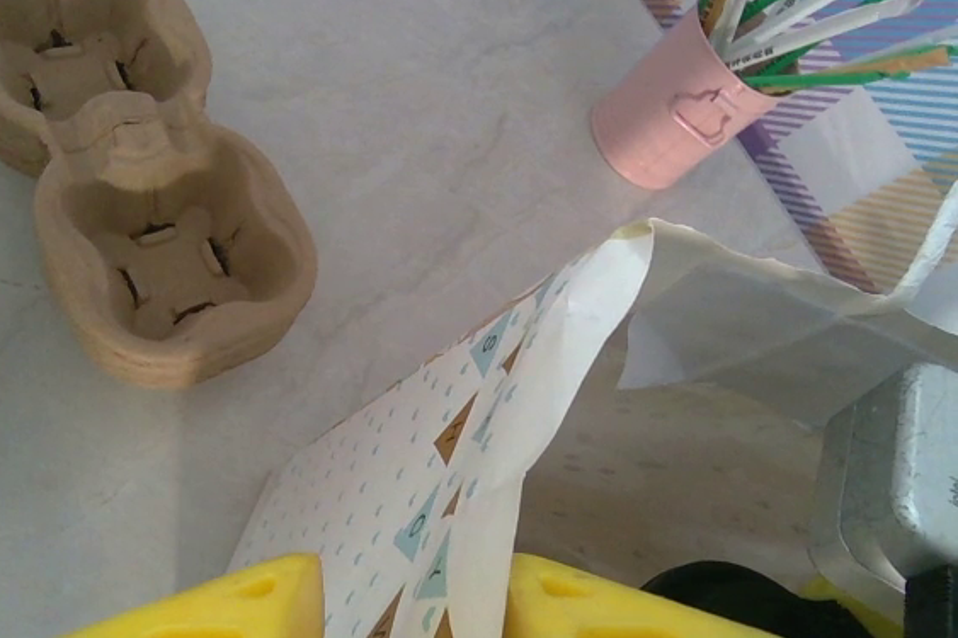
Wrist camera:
How far ahead of the fingertips is the brown moulded cardboard carrier, measured along the gripper's pointing direction?
Around 24.0 cm.
How far across, left or right, is the brown moulded cardboard carrier from the jaws?
Left: 10.9 cm.
